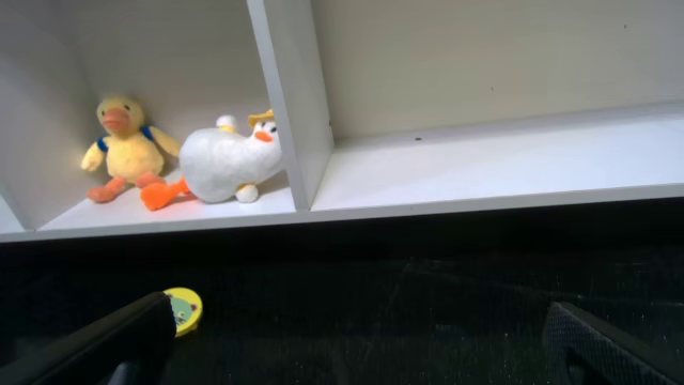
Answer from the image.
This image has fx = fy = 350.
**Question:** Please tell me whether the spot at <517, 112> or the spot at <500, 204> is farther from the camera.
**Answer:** the spot at <517, 112>

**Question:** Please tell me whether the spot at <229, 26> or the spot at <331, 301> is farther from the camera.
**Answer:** the spot at <229, 26>

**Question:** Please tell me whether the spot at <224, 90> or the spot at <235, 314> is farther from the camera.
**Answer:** the spot at <224, 90>

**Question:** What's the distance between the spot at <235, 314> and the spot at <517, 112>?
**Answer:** 16.8 inches

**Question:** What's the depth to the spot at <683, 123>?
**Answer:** 14.7 inches

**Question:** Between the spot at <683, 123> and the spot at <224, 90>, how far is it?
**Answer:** 20.6 inches

